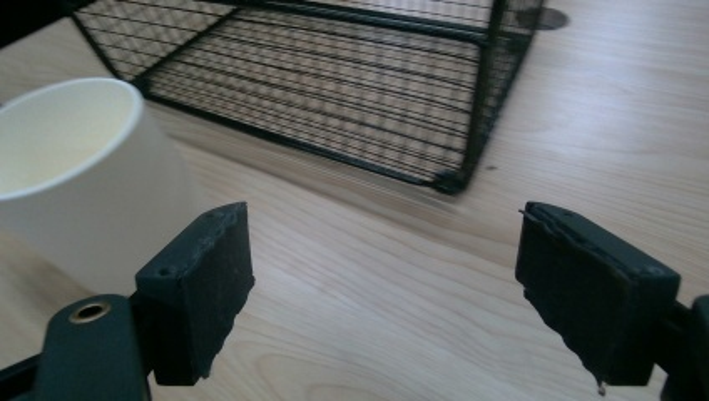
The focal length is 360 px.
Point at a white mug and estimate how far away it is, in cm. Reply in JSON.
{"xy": [102, 197], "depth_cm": 15.2}
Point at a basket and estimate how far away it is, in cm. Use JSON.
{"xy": [365, 81], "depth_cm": 31.0}
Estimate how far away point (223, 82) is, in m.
0.335
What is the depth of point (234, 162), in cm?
26.5
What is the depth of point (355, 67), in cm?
32.4
